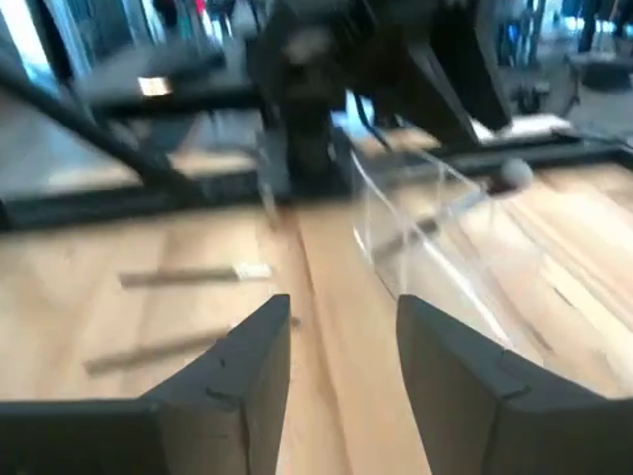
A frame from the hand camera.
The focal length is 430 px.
Could you estimate how far the surface at [203, 165] is from the camera?
[a] 22.5 in
[b] 41.9 in
[c] 12.1 in
a
Say which is nearer to the lens: the surface at [551, 24] or the surface at [422, 75].
[a] the surface at [551, 24]
[b] the surface at [422, 75]
b
Is the surface at [350, 454] less than 4 in from the camera?
[a] Yes
[b] No
b
Quick one: depth of the surface at [402, 442]?
[a] 19.3 in
[b] 9.1 in
[c] 4.3 in
b
how far away is the surface at [348, 280] from the camera in this shot
[a] 3.3 in
[b] 13.9 in
[c] 6.7 in
b
